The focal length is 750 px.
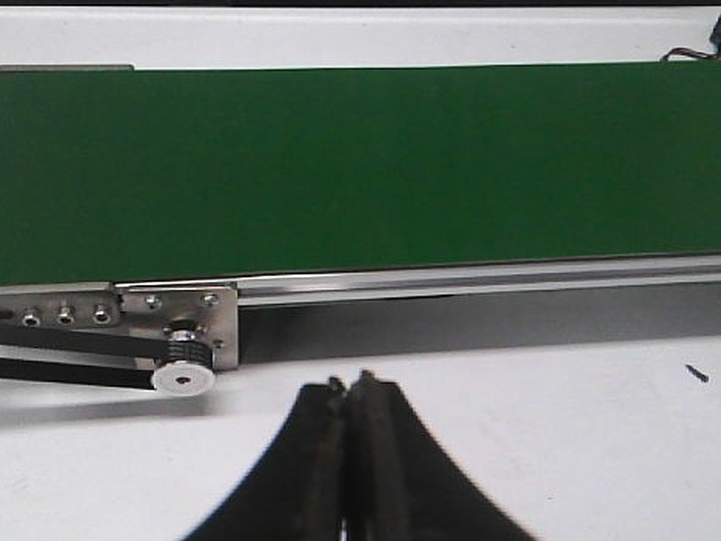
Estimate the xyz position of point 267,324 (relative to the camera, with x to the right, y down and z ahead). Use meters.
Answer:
(-0.050, 0.029, 0.404)

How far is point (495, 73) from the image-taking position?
17.37 inches

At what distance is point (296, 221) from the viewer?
35.7 cm

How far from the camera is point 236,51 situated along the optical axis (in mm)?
552

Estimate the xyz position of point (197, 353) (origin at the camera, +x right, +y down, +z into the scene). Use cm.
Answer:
(-7.3, 3.7, 33.8)

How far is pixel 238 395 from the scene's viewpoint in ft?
1.23

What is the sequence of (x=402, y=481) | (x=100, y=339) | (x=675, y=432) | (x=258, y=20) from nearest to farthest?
(x=402, y=481) < (x=100, y=339) < (x=675, y=432) < (x=258, y=20)

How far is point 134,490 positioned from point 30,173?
6.24 inches

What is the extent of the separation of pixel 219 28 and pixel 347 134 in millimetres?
226

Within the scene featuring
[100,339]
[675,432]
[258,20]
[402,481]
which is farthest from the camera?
[258,20]

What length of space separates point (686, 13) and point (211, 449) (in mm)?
530

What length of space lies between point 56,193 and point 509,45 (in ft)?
1.22

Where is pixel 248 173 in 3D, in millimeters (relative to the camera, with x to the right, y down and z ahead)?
(-56, -48, 375)

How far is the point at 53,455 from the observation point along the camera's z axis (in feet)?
1.14

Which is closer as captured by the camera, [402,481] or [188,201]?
[402,481]

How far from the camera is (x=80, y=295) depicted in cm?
32.1

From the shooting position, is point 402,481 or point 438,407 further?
point 438,407

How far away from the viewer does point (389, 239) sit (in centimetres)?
35.4

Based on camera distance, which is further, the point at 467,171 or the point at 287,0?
the point at 287,0

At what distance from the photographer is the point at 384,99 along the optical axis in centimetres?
41.9

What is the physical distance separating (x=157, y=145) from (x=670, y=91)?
0.957 feet

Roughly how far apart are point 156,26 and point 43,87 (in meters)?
0.18

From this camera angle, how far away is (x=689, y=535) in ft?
1.15
